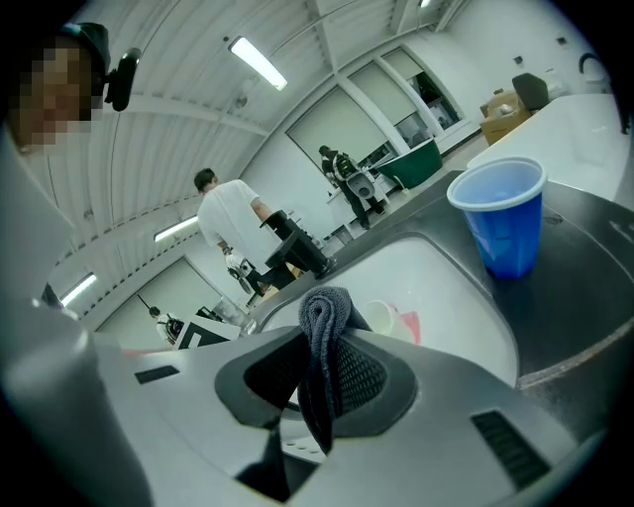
<question>Of the spot at pixel (334, 196) and the dark blue cloth near (324, 321), which has the smaller depth? Use a full sentence.</question>
<answer>Checking the spot at pixel (334, 196) against the dark blue cloth near (324, 321), the one with less depth is the dark blue cloth near (324, 321).</answer>
<question>Find the distance between the spot at pixel (213, 293) and the camera. (in meters) Use a full sentence.</question>
<answer>The spot at pixel (213, 293) has a depth from the camera of 3.95 m.</answer>
<question>Find the distance between the spot at pixel (279, 257) and the camera. (in meters) Use a full sentence.</question>
<answer>The spot at pixel (279, 257) is at a depth of 0.26 m.</answer>
<question>How far from the camera would you say the spot at pixel (314, 154) is in meters? Use a full sentence.</question>
<answer>The spot at pixel (314, 154) lies at roughly 3.01 m from the camera.</answer>
<question>How far does the camera sit from the spot at pixel (376, 352) in meters? Use a full sentence.</question>
<answer>From the viewpoint of this photo, the spot at pixel (376, 352) is 0.07 m away.</answer>
<question>depth from camera for the spot at pixel (233, 137)
(in meters) Use a full sentence.</question>
<answer>The camera sees the spot at pixel (233, 137) at a depth of 2.20 m.</answer>
<question>how far is the dark blue cloth near (324, 321) from the spot at pixel (334, 196) in real life
(in meters) Use a full sentence.</question>
<answer>Measured point to point, the spot at pixel (334, 196) and the dark blue cloth near (324, 321) are 2.99 m apart.</answer>
<question>Where along the depth axis is the spot at pixel (298, 138), counting from the camera in meters? Use a full sentence.</question>
<answer>The distance between the camera and the spot at pixel (298, 138) comes out to 2.86 m.</answer>
